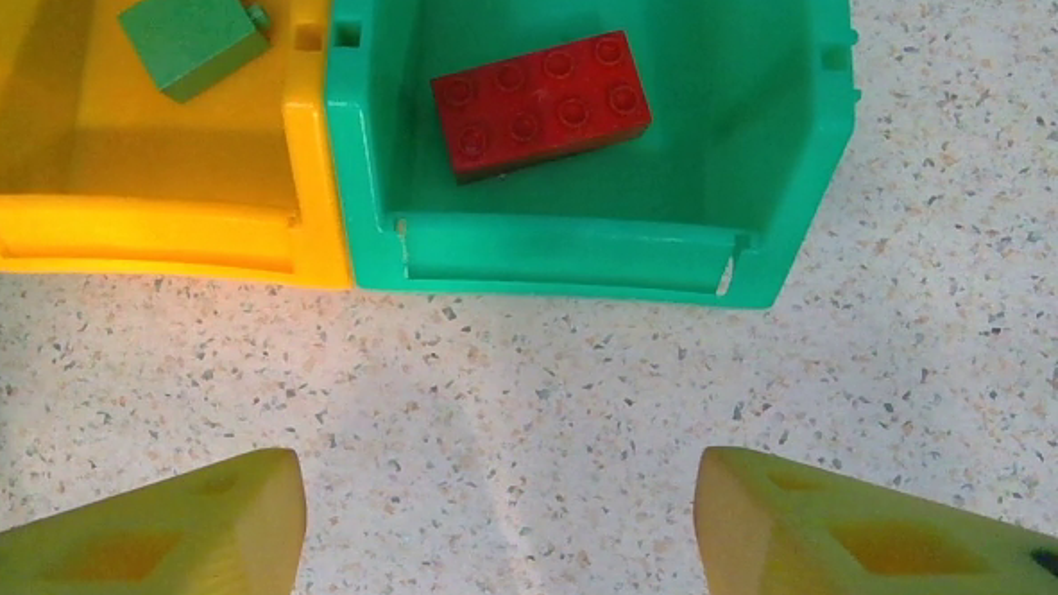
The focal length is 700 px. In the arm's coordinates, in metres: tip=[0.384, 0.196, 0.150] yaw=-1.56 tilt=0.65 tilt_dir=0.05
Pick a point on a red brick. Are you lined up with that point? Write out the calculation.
Red brick: pixel (543, 104)
Where the gripper would land if lowered vertically: (511, 411)
Gap right in the image ≈ 0.012 m
Gap up in the image ≈ 0.094 m
Image right, in the arm's axes = (cos(yaw), sin(yaw)) = (cos(-1.56), sin(-1.56)) = (0.011, -1.000)
Image up, in the arm's axes = (-sin(yaw), cos(yaw)) = (1.000, 0.011)
Move = gap right * image right + gap up * image up = 0.012 * (0.011, -1.000) + 0.094 * (1.000, 0.011) = (0.094, -0.011) m
Target = tip + move = (0.384, 0.196) + (0.094, -0.011) = (0.478, 0.185) m
Distance to move = sqrt(0.094^2 + (-0.011)^2) = 0.095 m
Lined up (within 0.02 m)? 0.095 >= 0.02, so no
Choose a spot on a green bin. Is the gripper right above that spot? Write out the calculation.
Green bin: pixel (817, 2)
Where the gripper would land if lowered vertically: (511, 411)
Gap right in the image ≈ 0.074 m
Gap up in the image ≈ 0.097 m
Image right, in the arm's axes = (cos(yaw), sin(yaw)) = (cos(-1.56), sin(-1.56)) = (0.011, -1.000)
Image up, in the arm's axes = (-sin(yaw), cos(yaw)) = (1.000, 0.011)
Move = gap right * image right + gap up * image up = 0.074 * (0.011, -1.000) + 0.097 * (1.000, 0.011) = (0.098, -0.073) m
Target = tip + move = (0.384, 0.196) + (0.098, -0.073) = (0.482, 0.123) m
Distance to move = sqrt(0.098^2 + (-0.073)^2) = 0.122 m
Lined up (within 0.02 m)? 0.122 >= 0.02, so no
